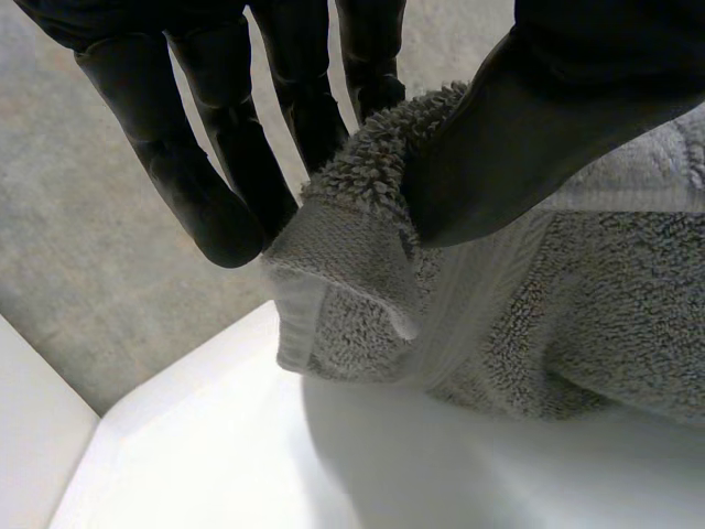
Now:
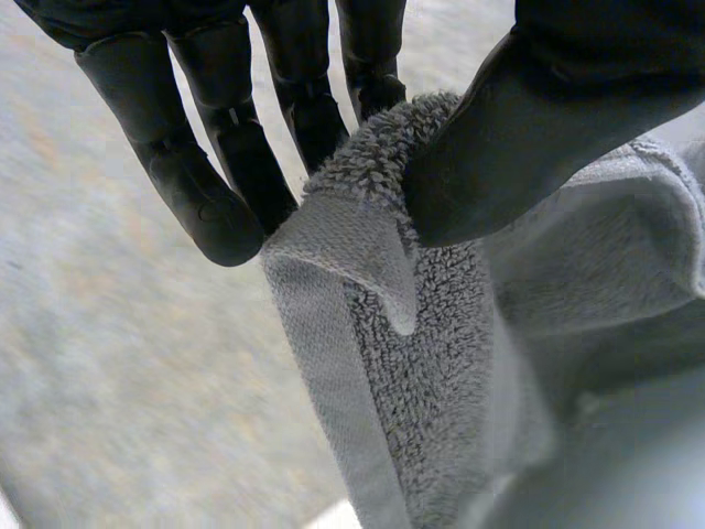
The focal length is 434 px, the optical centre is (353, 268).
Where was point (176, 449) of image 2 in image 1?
[124, 257]
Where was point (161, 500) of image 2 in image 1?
[116, 297]
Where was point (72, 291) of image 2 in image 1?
out of view
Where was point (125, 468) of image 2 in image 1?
[80, 272]
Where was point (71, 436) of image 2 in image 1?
[27, 246]
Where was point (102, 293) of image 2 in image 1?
[31, 117]
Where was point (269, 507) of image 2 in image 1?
[207, 303]
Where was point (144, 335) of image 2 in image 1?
[80, 159]
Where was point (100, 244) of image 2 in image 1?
[18, 65]
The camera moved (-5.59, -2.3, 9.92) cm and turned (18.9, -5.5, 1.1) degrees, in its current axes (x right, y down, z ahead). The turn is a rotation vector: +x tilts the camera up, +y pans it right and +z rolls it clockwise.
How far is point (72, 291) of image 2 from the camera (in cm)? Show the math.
Same point in image 1: out of view, so can't triangulate
Estimated depth ~ 52.6 cm
